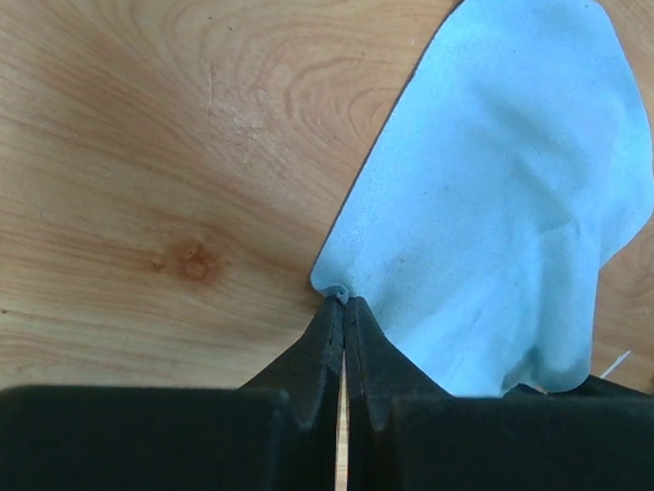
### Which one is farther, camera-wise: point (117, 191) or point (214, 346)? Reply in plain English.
Point (214, 346) lies farther out.

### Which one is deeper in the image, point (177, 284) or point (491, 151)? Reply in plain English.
It would be point (491, 151).

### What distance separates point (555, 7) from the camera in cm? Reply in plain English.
The camera is 13.8 cm from point (555, 7).

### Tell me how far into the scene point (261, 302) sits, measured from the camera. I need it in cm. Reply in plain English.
Close to 14.1 cm.

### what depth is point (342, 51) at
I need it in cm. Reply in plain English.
Its depth is about 12.1 cm.

